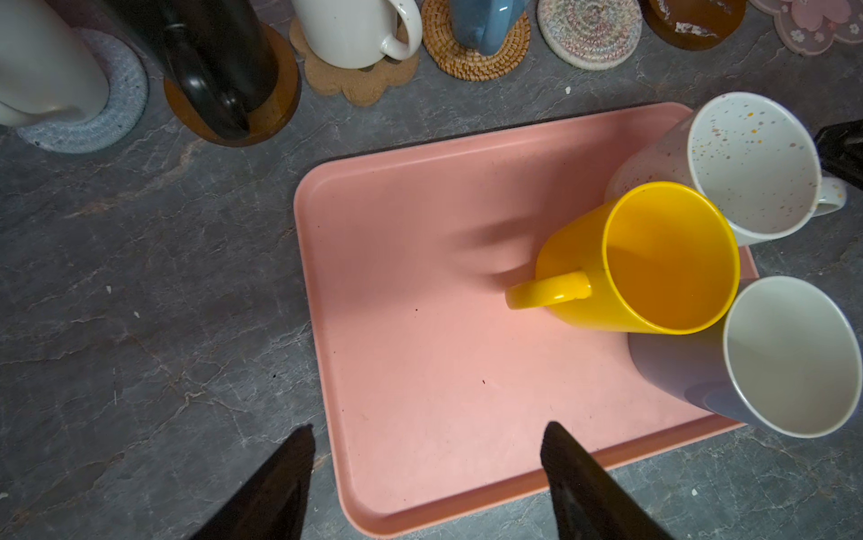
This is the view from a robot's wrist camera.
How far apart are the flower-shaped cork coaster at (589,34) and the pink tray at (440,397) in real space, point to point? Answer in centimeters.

About 34.9 centimeters, straight-line.

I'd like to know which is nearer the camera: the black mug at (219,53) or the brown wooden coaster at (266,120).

The black mug, by the look of it.

